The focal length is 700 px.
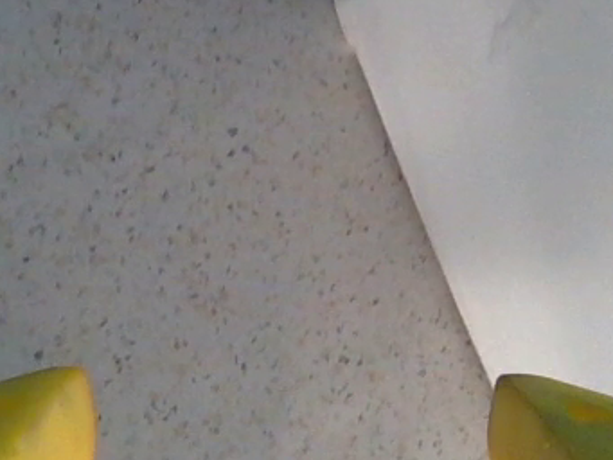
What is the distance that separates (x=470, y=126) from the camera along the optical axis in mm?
248

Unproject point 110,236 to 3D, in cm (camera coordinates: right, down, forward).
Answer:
(-7.2, 0.2, 25.6)

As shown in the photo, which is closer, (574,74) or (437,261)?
(574,74)

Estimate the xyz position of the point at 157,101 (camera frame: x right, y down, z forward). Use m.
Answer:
(-0.058, -0.050, 0.264)

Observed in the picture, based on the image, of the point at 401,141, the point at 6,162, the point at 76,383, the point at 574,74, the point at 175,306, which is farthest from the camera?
the point at 401,141

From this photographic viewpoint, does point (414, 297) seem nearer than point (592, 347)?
No

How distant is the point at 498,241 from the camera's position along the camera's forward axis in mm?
264

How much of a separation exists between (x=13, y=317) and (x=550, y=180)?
0.607 feet

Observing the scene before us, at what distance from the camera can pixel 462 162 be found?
0.262 m

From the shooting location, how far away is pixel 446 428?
0.321 meters

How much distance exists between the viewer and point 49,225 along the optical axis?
246 millimetres

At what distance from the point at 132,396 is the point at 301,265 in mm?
83

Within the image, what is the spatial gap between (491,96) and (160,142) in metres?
0.123

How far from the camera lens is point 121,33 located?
25.8 centimetres

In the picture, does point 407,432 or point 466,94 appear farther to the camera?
point 407,432

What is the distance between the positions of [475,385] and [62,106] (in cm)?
21.6

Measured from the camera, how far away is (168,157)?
266 mm

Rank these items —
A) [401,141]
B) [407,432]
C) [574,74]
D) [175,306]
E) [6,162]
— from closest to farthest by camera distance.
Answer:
[574,74] → [6,162] → [175,306] → [401,141] → [407,432]

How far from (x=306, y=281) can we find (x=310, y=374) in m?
0.037

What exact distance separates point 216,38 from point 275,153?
0.053 meters

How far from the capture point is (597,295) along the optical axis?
9.01 inches

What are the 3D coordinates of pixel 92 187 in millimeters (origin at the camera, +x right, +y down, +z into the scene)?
(-78, -16, 253)

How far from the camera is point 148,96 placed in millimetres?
263
